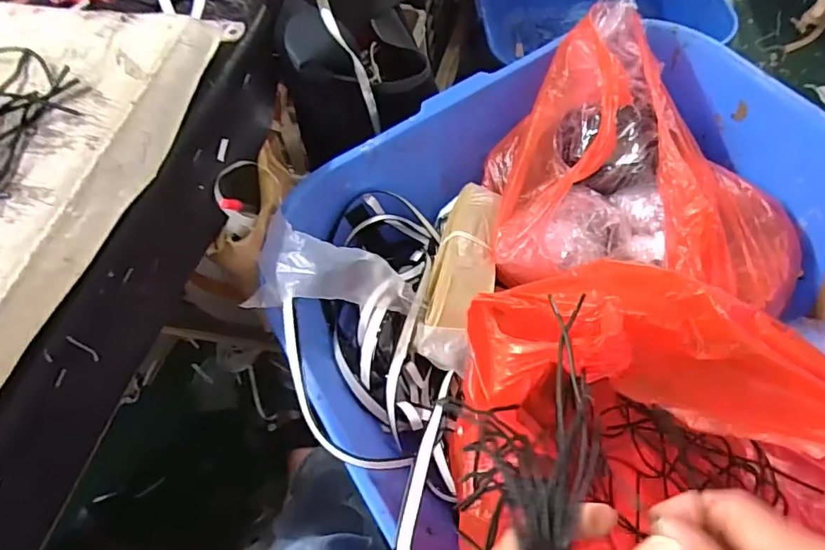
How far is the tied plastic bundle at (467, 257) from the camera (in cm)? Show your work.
Edges: (479, 185), (454, 329)
True span ≈ 13.2 cm
Apparent span = √((479 − 454)² + (329 − 185)²) = 146 px
Focal length ≈ 530 px
Depth = focal length × true span ÷ apparent span = 530 × 13.2 ÷ 146 = 47.9 cm
